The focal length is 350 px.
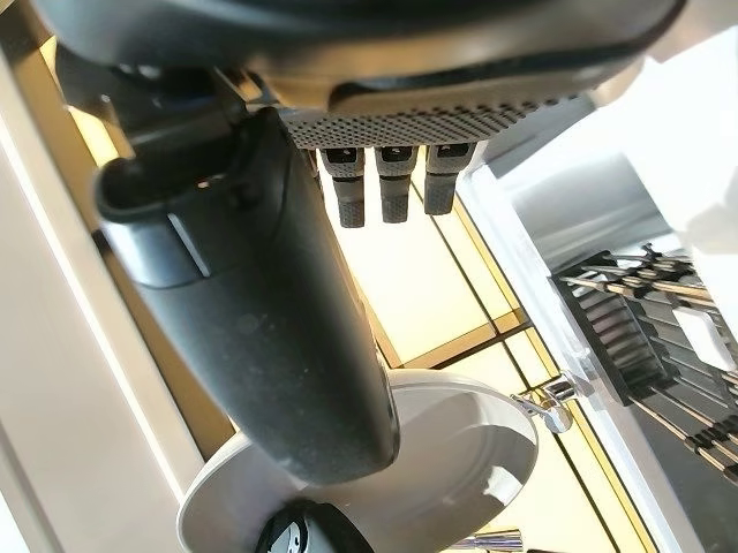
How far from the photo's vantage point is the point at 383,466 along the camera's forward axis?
9.2 cm

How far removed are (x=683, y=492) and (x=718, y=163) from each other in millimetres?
620

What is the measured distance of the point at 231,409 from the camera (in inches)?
2.77

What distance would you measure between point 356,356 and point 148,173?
4.8 centimetres

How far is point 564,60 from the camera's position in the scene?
48 mm

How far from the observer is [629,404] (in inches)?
20.87

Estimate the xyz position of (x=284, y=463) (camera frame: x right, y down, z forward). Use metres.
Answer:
(-0.020, 0.042, 0.083)

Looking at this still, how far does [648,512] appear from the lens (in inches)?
20.64

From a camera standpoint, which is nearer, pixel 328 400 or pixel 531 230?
pixel 328 400

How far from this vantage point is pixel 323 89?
53 mm

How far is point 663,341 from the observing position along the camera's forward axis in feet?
1.68

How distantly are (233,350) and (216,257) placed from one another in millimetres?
18

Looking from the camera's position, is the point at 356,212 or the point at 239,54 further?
the point at 356,212

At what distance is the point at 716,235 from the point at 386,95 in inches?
6.50

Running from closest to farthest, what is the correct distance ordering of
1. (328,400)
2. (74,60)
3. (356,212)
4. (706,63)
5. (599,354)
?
(74,60)
(328,400)
(706,63)
(356,212)
(599,354)

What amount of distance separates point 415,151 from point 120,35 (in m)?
0.12

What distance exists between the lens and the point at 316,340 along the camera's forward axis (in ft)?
0.21

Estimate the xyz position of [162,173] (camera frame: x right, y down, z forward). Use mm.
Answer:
(-28, -16, 48)

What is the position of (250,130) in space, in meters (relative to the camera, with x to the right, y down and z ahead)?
(-0.017, -0.022, 0.051)

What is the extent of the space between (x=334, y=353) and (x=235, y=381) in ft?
0.06

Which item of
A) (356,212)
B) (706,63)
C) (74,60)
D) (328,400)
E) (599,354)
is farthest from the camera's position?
(599,354)

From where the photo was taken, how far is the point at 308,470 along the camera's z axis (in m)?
0.09

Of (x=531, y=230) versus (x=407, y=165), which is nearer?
(x=407, y=165)
